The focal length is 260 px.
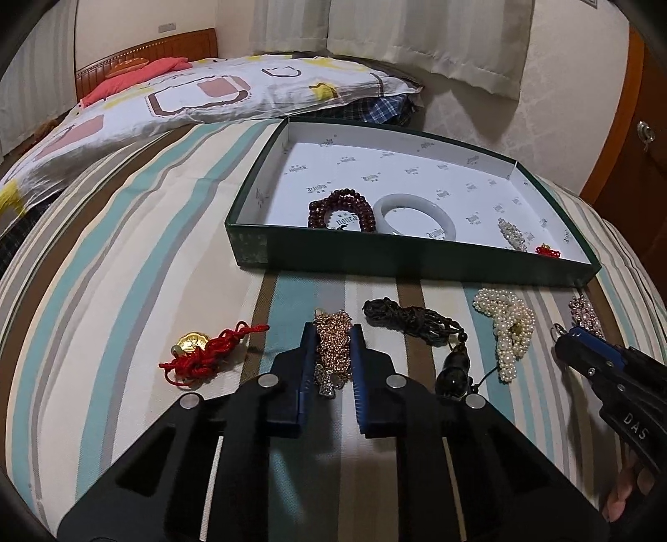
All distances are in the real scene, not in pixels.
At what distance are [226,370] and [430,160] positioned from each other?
0.31 meters

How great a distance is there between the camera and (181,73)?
2.738ft

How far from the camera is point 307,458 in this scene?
8.8cm

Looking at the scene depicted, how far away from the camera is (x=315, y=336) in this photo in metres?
0.11

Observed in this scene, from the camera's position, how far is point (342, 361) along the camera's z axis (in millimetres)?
115

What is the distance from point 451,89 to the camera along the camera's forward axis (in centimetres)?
69.7

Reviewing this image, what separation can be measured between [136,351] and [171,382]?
33mm

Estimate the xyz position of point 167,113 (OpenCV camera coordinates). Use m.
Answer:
(-0.345, -0.323, 0.376)

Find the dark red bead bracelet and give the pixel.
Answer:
(340, 204)

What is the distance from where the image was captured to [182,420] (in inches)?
2.11

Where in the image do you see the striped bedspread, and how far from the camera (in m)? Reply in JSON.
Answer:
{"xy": [125, 250], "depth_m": 0.150}

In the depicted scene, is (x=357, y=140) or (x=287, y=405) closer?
(x=287, y=405)

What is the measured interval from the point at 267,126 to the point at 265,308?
307 mm

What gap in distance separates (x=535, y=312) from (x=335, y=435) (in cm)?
16.6

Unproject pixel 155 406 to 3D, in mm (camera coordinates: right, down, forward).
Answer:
(-88, 68, 90)

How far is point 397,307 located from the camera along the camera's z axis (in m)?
0.14

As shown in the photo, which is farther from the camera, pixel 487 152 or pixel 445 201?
pixel 487 152

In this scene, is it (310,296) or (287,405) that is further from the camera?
(310,296)

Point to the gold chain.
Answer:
[334, 350]

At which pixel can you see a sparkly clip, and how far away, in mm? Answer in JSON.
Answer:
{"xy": [513, 236], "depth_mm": 196}

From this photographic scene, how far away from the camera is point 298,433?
0.06 meters

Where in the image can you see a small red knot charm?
(548, 250)
